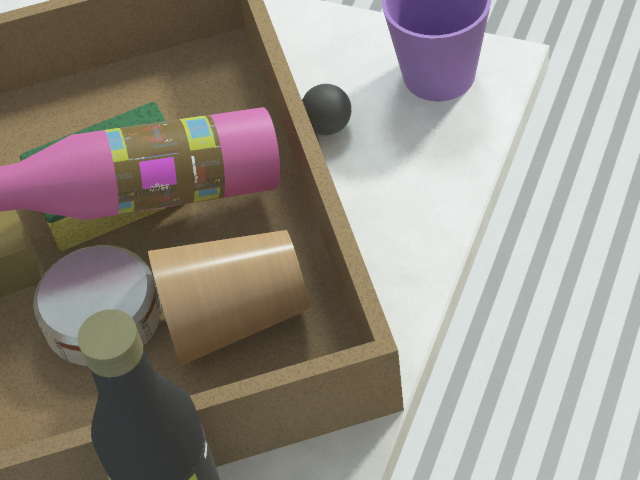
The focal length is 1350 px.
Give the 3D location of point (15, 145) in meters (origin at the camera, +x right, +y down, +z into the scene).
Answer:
(-0.242, -0.075, 1.072)

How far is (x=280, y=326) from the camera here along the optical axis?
3.099 ft

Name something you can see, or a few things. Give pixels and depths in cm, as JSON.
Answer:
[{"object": "bottle", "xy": [139, 408], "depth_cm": 71.0}, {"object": "cup", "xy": [437, 55], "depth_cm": 100.7}]

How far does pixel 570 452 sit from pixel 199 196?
1093 millimetres

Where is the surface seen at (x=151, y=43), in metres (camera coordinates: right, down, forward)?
(-0.139, -0.162, 1.112)

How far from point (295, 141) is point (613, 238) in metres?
1.221

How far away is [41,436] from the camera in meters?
0.910

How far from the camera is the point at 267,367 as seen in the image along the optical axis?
0.926 meters

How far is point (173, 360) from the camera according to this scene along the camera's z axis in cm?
93.6

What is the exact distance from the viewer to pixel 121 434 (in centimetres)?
72.0

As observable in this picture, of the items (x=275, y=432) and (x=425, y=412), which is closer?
(x=275, y=432)

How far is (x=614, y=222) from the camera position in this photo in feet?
6.973

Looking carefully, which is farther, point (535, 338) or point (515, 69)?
point (535, 338)

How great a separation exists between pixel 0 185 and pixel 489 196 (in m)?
0.353

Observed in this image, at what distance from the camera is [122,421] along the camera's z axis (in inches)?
28.12

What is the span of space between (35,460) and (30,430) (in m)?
0.097

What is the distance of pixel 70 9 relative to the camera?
1.062 meters

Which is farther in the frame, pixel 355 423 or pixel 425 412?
pixel 425 412
